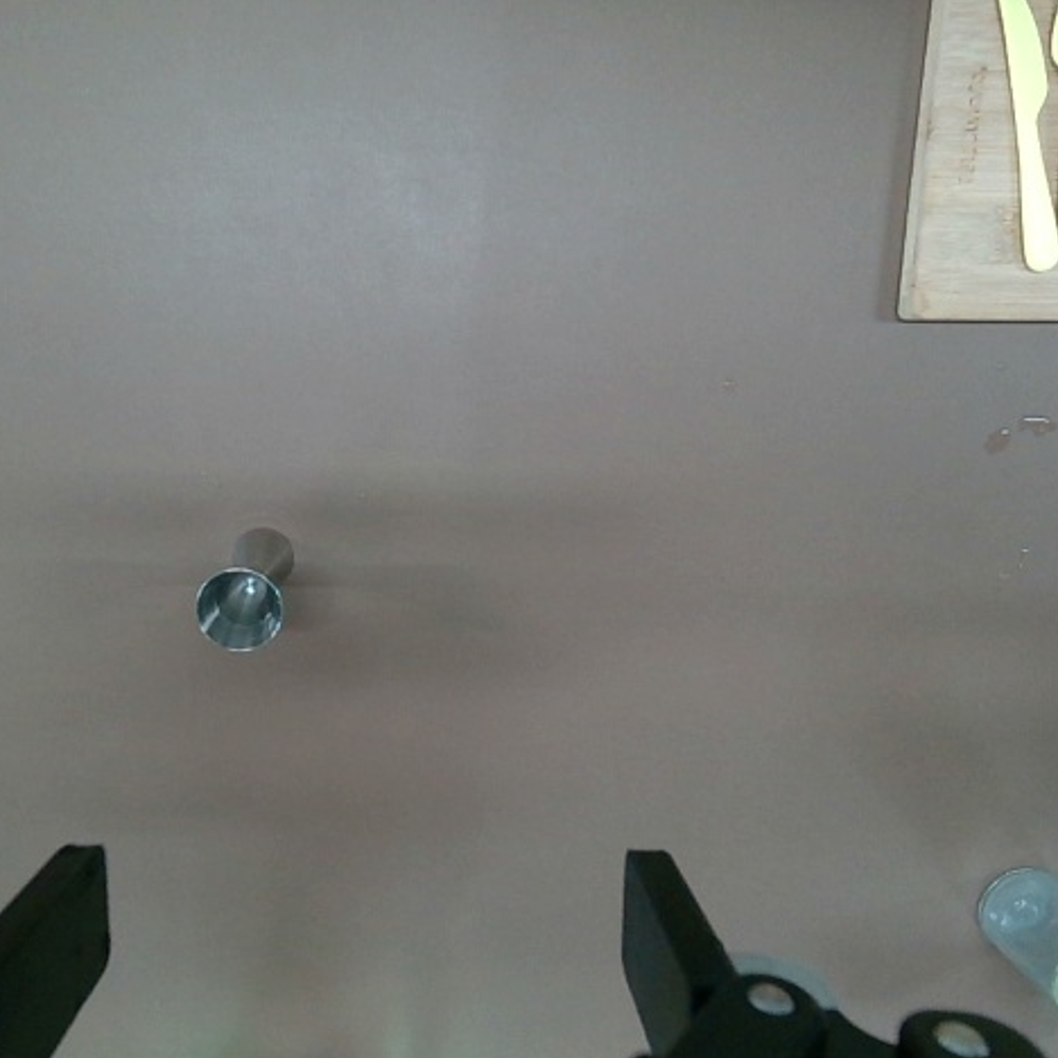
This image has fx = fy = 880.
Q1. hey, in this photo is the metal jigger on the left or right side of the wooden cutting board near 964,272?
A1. left

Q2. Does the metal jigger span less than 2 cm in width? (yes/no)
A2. No.

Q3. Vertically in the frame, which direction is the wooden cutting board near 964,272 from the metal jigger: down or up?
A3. up

